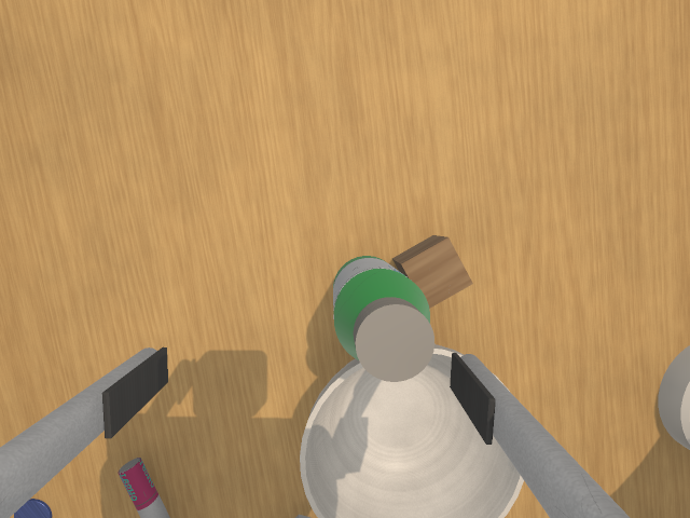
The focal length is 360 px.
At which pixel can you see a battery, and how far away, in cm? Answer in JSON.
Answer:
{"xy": [142, 490], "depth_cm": 23.9}

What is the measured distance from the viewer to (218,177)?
23.2cm

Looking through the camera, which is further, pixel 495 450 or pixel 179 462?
pixel 179 462

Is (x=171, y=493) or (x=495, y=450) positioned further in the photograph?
(x=171, y=493)

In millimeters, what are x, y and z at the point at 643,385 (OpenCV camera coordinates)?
(213, 91, 259)

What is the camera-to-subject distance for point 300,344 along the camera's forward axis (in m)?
0.246

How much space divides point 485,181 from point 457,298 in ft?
0.262

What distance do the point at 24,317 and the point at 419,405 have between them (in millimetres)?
269

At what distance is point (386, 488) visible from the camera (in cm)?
24.1

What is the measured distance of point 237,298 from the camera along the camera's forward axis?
0.241 m

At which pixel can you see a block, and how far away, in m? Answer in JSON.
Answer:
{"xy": [433, 269], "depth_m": 0.212}

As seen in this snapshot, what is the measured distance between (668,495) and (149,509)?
37.2 cm

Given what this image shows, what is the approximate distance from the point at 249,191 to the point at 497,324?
190 millimetres

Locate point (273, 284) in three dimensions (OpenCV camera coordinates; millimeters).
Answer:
(-48, 17, 241)

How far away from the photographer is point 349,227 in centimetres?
23.9

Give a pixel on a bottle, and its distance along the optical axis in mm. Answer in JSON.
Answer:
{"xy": [382, 318], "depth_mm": 135}

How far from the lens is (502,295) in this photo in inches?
9.77

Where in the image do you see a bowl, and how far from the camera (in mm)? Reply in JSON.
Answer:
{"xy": [401, 450], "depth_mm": 252}

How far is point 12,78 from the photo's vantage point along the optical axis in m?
0.221

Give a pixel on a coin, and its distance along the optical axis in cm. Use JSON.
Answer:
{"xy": [33, 509], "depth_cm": 24.8}

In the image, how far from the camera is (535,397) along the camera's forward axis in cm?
25.7
